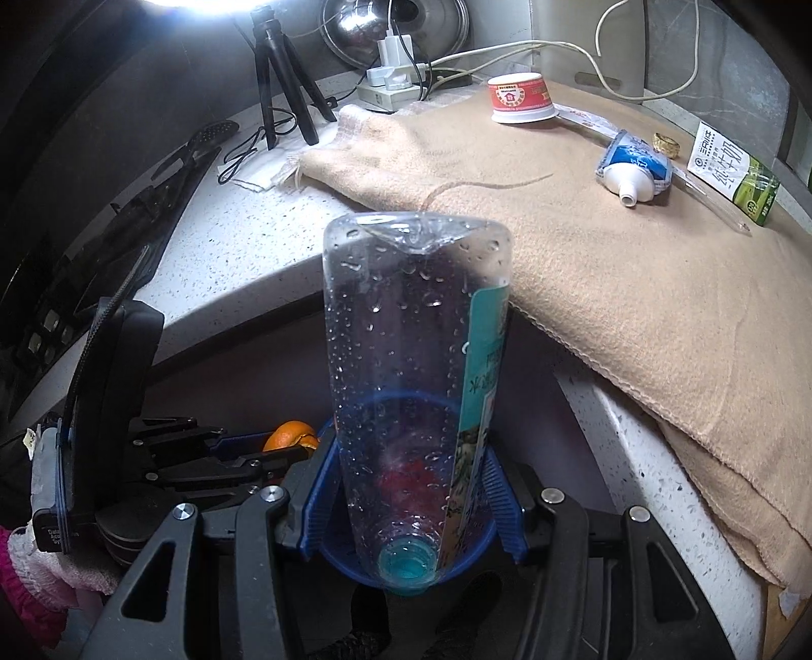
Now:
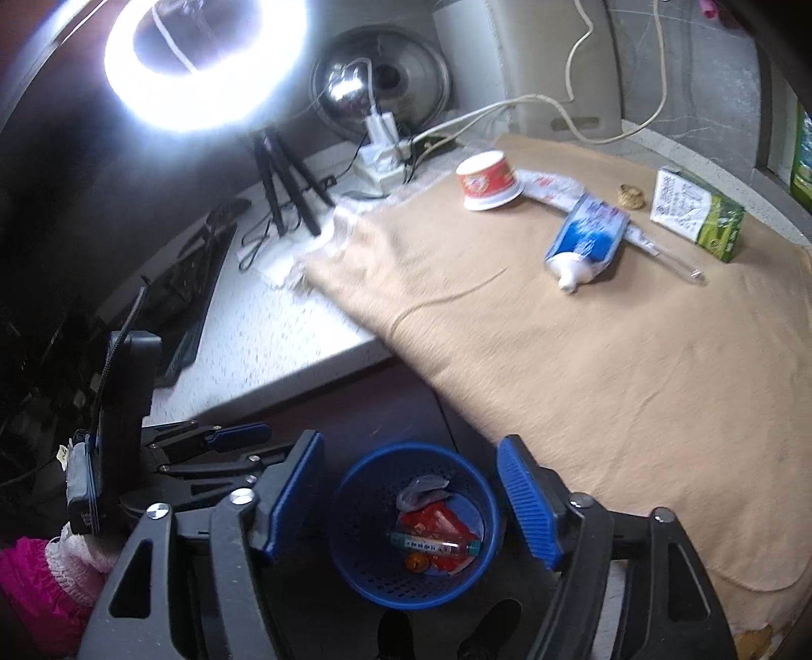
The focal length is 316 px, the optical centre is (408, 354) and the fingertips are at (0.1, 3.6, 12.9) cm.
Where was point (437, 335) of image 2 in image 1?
[492, 212]
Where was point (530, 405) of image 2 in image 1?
[633, 304]
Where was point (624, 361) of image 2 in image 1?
[706, 279]
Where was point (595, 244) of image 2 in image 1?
[650, 165]
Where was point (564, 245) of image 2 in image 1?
[617, 159]
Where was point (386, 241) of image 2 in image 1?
[405, 134]
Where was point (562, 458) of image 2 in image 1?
[679, 377]
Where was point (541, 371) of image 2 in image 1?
[626, 271]
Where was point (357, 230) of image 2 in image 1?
[368, 126]
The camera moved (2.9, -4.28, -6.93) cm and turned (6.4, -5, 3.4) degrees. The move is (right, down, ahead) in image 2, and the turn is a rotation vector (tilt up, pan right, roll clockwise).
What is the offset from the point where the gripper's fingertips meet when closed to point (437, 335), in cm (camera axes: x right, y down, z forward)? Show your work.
Same point in image 1: (492, 212)
Lens distortion: too large to triangulate
Depth ≈ 20.7 cm
Right of the camera = (x - centre x) × depth / focal length = (437 - 408) × 20.7 / 316 = 1.9 cm
Down from the camera = (y - centre y) × depth / focal length = (335 - 354) × 20.7 / 316 = -1.2 cm
From the fingertips = (right, down, depth) - fingertips = (1.9, -1.2, 20.7) - (0.1, 3.6, 12.9) = (1.8, -4.8, 7.8) cm
Between the fingers? no
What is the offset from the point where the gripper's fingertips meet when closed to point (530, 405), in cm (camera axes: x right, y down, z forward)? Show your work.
Same point in image 1: (633, 304)
Lens distortion: too large to triangulate
Depth ≈ 16.6 cm
Right of the camera ≈ 6.9 cm
Down from the camera ≈ 2.8 cm
From the fingertips = (right, down, depth) - fingertips = (6.9, 2.8, 16.6) - (0.1, 3.6, 12.9) = (6.8, -0.8, 3.7) cm
Between the fingers? no
